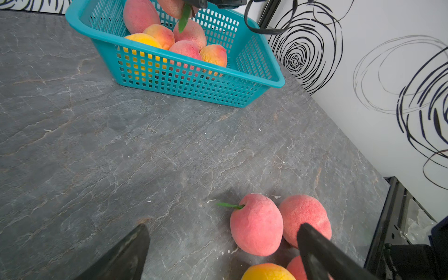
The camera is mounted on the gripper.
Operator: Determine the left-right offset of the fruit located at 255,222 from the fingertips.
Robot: right: 4.1 cm
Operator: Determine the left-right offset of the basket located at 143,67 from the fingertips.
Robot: left: 13.3 cm
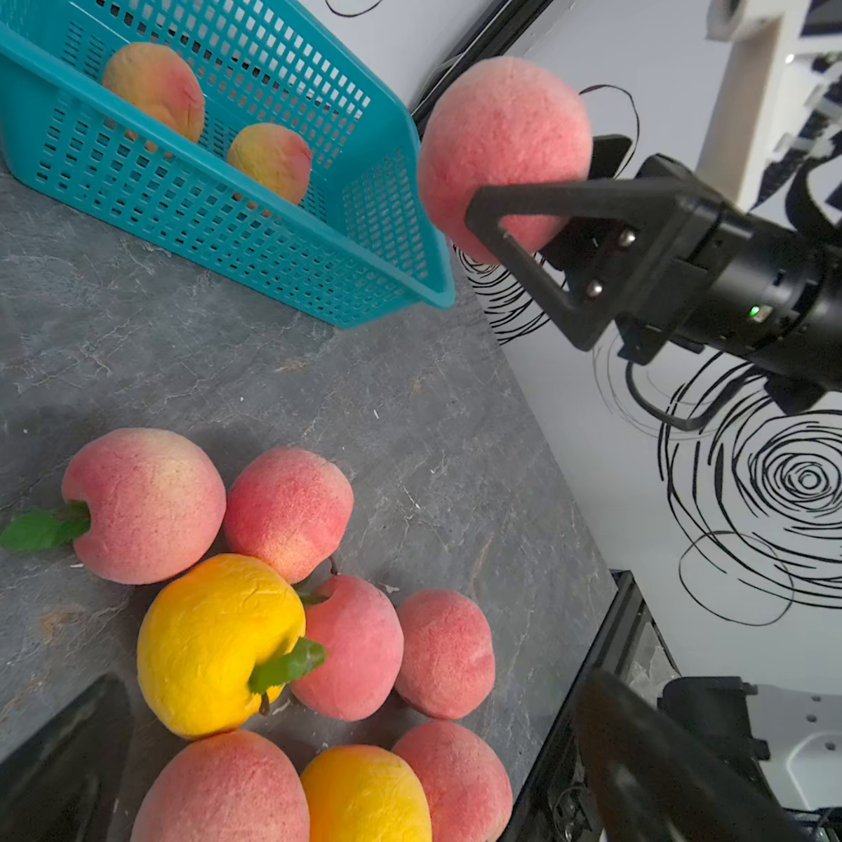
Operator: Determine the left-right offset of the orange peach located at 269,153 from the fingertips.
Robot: left: 6.7 cm
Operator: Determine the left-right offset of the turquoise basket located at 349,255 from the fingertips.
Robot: left: 0.2 cm
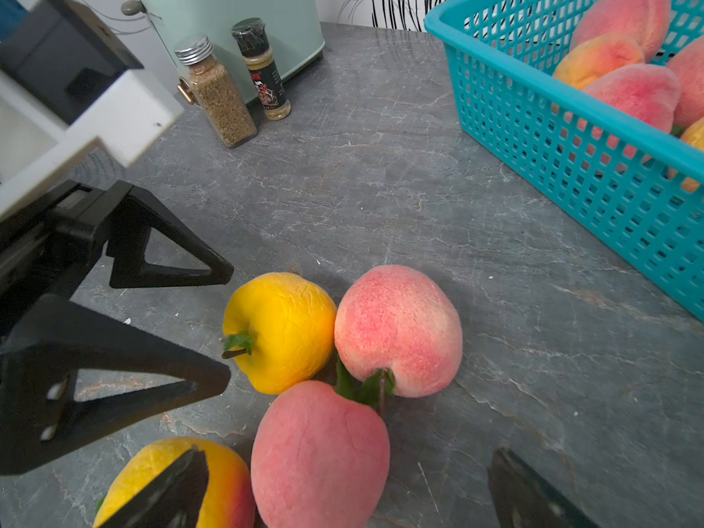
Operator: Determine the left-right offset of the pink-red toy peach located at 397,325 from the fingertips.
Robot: right: 2.5 cm
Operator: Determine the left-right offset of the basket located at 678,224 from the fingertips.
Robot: right: 18.5 cm
